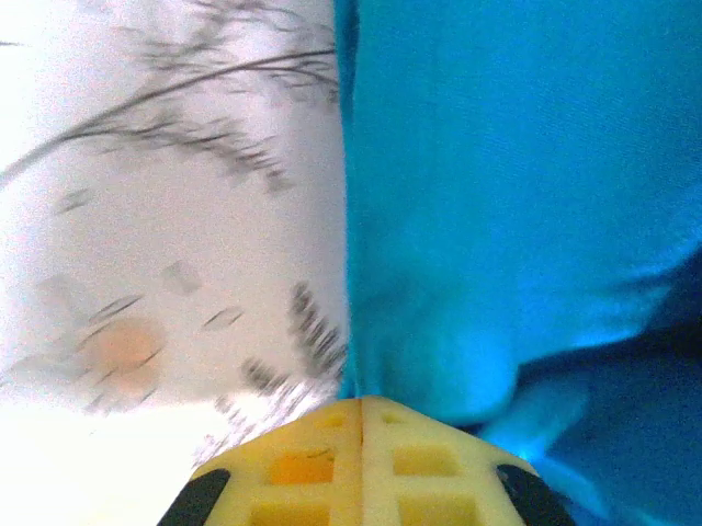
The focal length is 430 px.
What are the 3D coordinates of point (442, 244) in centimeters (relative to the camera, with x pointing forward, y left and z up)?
(8.6, -1.8, 0.4)

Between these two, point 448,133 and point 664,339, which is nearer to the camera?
point 448,133

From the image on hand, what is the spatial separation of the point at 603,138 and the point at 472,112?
33mm

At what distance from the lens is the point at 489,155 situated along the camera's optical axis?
8.2cm

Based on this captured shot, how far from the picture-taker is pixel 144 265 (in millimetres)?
79

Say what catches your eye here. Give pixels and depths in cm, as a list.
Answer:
- t-shirt [505, 197]: 8.6 cm

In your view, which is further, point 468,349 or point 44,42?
point 468,349

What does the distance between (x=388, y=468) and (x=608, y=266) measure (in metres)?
0.077

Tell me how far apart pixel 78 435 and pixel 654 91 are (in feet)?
0.457

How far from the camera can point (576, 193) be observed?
3.65 inches

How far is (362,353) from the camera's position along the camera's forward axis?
9.1 centimetres

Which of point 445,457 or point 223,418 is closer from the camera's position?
point 445,457

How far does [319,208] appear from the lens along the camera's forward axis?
0.087 m

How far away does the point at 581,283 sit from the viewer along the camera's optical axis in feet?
0.341

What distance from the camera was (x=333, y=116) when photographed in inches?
3.16

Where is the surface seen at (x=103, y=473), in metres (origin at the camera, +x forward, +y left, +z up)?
(0.094, 0.056, -0.047)

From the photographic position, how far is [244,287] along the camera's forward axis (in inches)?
3.47

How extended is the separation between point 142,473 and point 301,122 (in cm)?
8.7
